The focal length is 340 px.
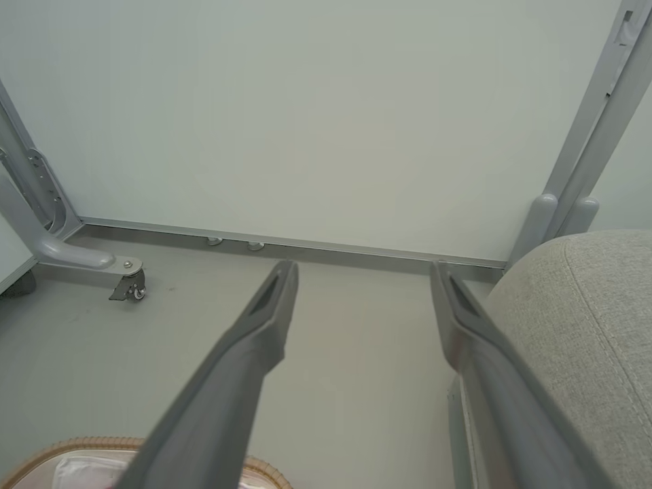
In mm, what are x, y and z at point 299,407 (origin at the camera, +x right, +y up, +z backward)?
(-39, -247, -506)

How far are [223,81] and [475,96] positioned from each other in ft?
1.243

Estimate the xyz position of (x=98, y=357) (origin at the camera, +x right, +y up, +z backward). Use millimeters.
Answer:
(-385, -192, -585)

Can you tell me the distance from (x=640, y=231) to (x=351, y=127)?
1.283 ft

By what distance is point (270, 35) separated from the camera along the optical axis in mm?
465

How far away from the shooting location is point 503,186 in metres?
0.538

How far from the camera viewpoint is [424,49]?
1.438 ft

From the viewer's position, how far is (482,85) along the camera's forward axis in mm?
451

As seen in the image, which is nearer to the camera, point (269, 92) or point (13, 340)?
point (269, 92)

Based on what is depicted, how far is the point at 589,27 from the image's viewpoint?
384mm

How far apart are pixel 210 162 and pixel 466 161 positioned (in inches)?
17.54

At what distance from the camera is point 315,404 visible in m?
0.510

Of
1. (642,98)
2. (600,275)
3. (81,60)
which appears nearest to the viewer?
(600,275)

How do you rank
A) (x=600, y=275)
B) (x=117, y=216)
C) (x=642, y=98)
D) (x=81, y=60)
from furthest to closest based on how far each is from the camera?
(x=117, y=216)
(x=81, y=60)
(x=642, y=98)
(x=600, y=275)

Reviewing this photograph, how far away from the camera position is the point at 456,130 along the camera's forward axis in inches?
19.59

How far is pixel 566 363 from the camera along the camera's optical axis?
0.747ft

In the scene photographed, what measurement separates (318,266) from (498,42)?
516 millimetres

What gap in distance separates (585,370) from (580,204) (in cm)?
42.1

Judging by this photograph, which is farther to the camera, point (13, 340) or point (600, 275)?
point (13, 340)

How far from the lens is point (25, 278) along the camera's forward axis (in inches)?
26.99

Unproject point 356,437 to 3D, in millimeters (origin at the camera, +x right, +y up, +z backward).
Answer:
(43, -275, -470)

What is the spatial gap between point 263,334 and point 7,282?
771mm

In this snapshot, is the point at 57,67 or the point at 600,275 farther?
the point at 57,67
